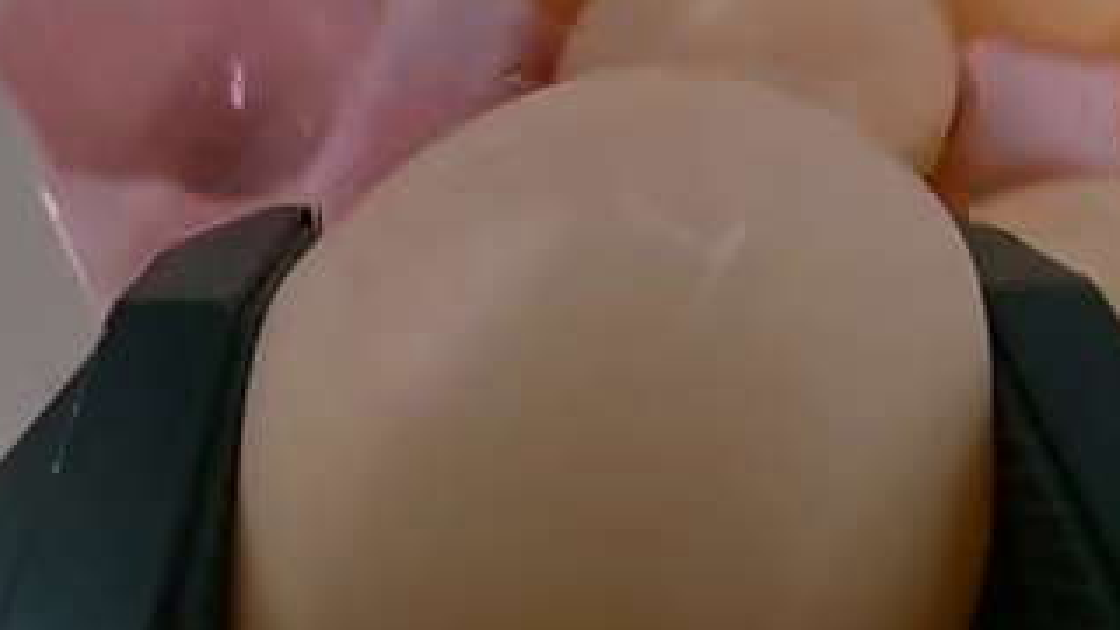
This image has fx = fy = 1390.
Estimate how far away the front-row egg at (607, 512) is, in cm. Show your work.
True size ~ 3.7 cm
Edges: (239, 512), (985, 512)
Apparent size = 985 - 239 = 746 px
Depth = focal length * true size / apparent size = 1390 * 3.7 / 746 = 6.9 cm
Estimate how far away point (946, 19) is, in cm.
14.3
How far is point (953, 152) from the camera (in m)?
0.141
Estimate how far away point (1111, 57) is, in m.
0.147
